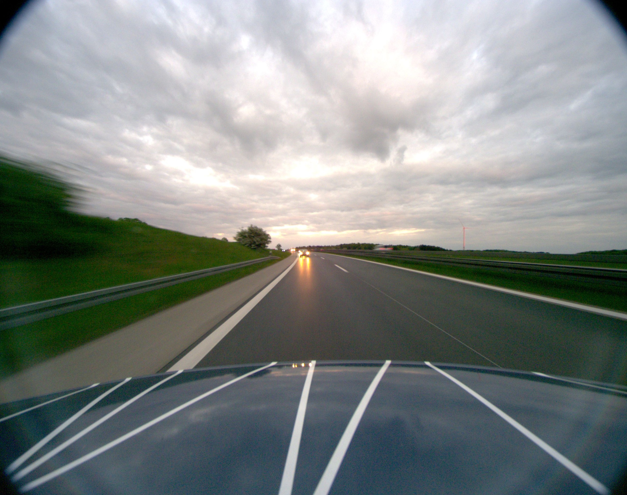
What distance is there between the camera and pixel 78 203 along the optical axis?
10545 mm

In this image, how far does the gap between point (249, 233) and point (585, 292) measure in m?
37.2

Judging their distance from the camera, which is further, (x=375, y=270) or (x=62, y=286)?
(x=375, y=270)

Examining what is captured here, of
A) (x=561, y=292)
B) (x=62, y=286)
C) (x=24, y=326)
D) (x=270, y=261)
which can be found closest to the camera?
(x=24, y=326)

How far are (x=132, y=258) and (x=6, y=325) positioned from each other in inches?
398

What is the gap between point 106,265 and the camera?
980 centimetres

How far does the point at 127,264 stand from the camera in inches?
417

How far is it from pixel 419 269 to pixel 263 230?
1241 inches

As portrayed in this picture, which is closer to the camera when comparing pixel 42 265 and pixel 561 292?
pixel 561 292

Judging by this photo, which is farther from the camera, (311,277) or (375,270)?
(375,270)

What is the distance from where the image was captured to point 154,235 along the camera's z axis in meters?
17.5

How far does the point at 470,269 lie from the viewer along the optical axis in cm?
972

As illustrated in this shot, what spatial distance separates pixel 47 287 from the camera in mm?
6979

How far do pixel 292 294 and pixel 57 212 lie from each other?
11181mm

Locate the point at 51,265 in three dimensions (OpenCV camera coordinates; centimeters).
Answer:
(-950, 67, 806)

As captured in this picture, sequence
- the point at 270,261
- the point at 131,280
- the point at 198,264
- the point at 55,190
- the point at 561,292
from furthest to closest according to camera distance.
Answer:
the point at 270,261
the point at 198,264
the point at 55,190
the point at 131,280
the point at 561,292

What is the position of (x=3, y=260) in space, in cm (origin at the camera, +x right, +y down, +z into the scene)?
(-959, 39, 688)

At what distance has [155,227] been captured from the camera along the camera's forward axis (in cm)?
2030

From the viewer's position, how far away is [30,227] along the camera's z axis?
7.85 meters

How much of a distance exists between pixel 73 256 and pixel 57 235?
1.00 m

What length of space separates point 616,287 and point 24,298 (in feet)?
48.8

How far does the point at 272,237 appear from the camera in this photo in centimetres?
4855

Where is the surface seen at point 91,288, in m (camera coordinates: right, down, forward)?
(-7.53, 1.38, 7.54)
